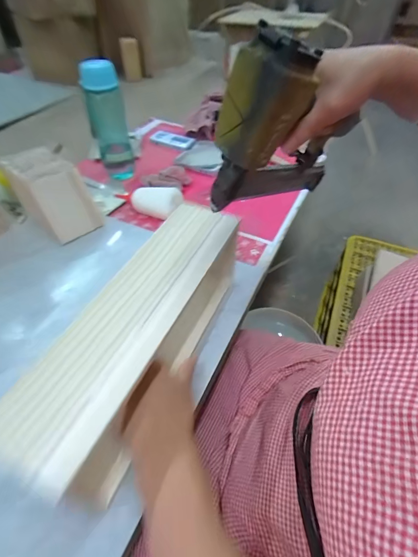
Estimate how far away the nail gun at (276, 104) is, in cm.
33.3
